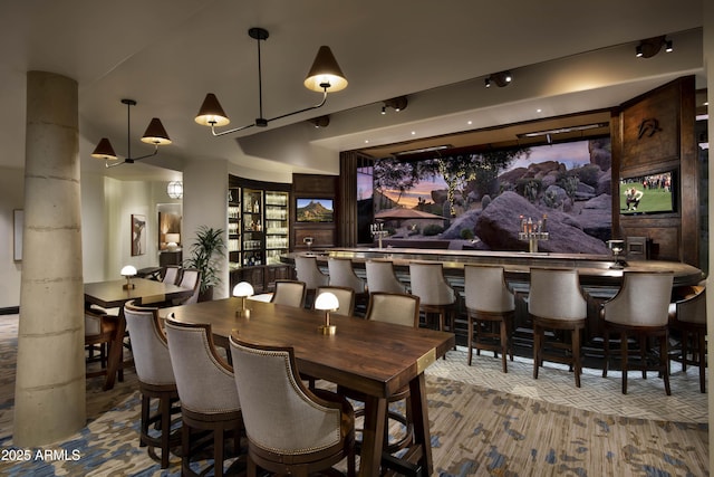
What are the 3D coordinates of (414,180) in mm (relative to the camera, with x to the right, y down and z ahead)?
(1510, -1524, 9805)

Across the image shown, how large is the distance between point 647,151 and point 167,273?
7374 mm

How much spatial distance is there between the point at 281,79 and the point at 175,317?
262 centimetres

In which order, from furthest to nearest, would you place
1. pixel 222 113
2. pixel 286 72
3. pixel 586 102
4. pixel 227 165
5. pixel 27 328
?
pixel 227 165, pixel 586 102, pixel 286 72, pixel 222 113, pixel 27 328

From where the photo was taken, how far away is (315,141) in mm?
8500

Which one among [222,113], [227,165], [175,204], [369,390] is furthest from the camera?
[175,204]

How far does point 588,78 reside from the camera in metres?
5.11

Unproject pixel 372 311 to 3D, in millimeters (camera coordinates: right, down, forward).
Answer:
(118, 568, 2924)

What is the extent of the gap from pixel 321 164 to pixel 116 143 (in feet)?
14.3

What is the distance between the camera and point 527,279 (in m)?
3.90

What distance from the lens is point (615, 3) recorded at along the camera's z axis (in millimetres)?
2996

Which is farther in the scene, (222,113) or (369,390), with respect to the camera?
(222,113)

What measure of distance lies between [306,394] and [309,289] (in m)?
3.76

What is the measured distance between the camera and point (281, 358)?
1.55 meters

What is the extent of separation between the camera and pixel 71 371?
275 centimetres

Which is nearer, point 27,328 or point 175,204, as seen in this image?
point 27,328

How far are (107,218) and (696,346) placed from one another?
35.4 ft

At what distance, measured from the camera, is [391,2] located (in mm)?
2787

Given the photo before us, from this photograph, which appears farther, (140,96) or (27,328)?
(140,96)

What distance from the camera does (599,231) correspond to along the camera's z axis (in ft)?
24.7

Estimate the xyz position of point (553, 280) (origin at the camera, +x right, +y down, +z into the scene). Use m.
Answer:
(1.84, 0.40, 3.49)

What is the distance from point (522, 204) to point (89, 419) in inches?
323

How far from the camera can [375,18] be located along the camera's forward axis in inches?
117
